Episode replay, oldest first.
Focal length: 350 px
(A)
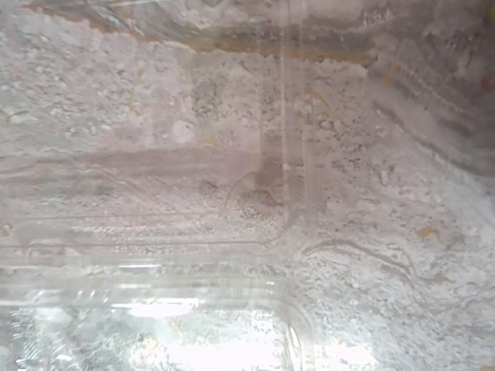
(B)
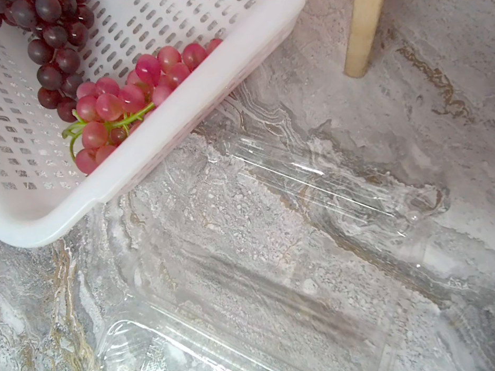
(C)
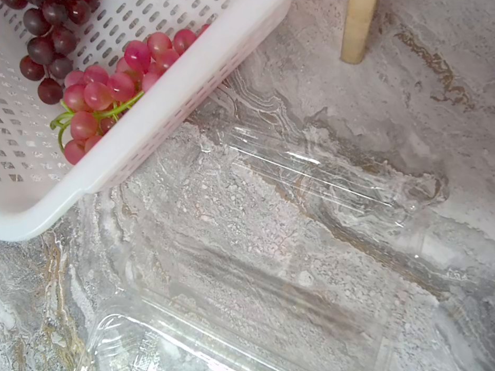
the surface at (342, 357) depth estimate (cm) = 24.1
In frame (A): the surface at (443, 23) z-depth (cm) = 15.8
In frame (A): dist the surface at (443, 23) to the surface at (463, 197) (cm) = 6.9
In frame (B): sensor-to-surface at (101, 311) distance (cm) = 28.4
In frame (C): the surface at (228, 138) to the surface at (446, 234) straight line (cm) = 16.3
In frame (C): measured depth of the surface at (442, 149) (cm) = 24.9
